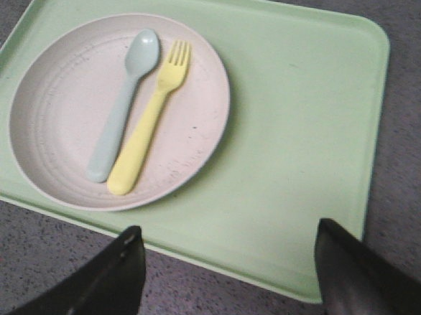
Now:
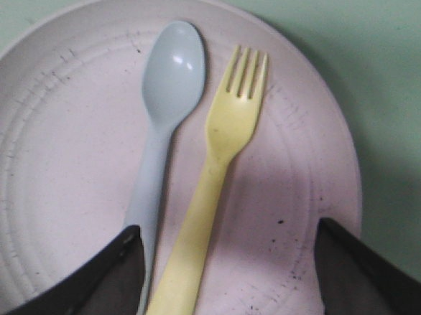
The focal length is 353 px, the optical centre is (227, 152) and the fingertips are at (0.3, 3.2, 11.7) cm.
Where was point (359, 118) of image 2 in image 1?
[241, 79]
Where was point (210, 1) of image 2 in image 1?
[163, 19]
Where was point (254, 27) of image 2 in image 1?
[184, 30]
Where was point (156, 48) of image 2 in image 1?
[134, 42]
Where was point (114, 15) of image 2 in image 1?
[115, 27]
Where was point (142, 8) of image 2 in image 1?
[129, 24]
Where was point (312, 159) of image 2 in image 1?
[212, 96]
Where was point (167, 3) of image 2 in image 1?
[142, 20]
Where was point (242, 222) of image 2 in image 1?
[172, 128]
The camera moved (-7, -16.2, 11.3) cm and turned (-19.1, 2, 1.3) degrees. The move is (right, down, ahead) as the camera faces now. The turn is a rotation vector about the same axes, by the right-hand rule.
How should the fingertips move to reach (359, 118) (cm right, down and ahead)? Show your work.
In image 1: (241, 79)
Lens distortion: small
Without the rotation = (241, 79) rotated by (19.1, -2, -1.3) degrees = (226, -58)
Shift in y = -58 - 118 = -176 px
Pixels from centre = -58 - 152 = -210 px
Depth = (focal length * move down - pixels from centre * move ahead) / shift = (353 * (-16.2) - (-210) * 11.3) / (-176) = (-5718.6 - (-2373)) / (-176) = -3345.6 / (-176) = 19.0 cm
Right of the camera = (x - centre x) * depth / focal length = (359 - 227) * 19.0 / 353 = 7.1 cm
Down from the camera = (y - centre y) * depth / focal length = (118 - 152) * 19.0 / 353 = -1.8 cm
From the fingertips = (right, down, depth) - fingertips = (7.1, -1.8, 19.0) - (0.3, 3.2, 11.7) = (6.8, -5.0, 7.3) cm
Between the fingers? no
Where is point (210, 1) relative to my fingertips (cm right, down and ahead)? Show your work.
In image 1: (163, 19)
Lens distortion: small
Without the rotation = (163, 19) rotated by (19.1, -2, -1.3) degrees = (129, -141)
Shift in y = -141 - 1 = -142 px
Pixels from centre = -141 - 152 = -293 px
Depth = (focal length * move down - pixels from centre * move ahead) / shift = (353 * (-16.2) - (-293) * 11.3) / (-142) = (-5718.6 - (-3310.9)) / (-142) = -2407.7 / (-142) = 17.0 cm
Right of the camera = (x - centre x) * depth / focal length = (210 - 227) * 17.0 / 353 = -0.8 cm
Down from the camera = (y - centre y) * depth / focal length = (1 - 152) * 17.0 / 353 = -7.3 cm
From the fingertips = (right, down, depth) - fingertips = (-0.8, -7.3, 17.0) - (0.3, 3.2, 11.7) = (-1.1, -10.5, 5.3) cm
Between the fingers? no
